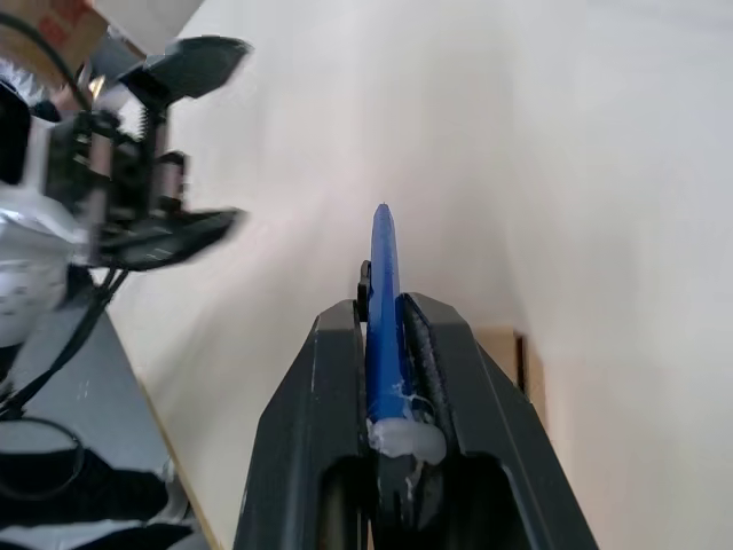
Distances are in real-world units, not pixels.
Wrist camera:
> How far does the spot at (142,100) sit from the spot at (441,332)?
They're about 21.8 cm apart.
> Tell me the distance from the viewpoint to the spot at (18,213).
The depth is 21.5 cm.
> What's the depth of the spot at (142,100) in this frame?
I'd say 22.7 cm.
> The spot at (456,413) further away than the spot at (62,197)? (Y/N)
N.
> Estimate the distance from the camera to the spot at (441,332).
Approximately 7.4 cm.
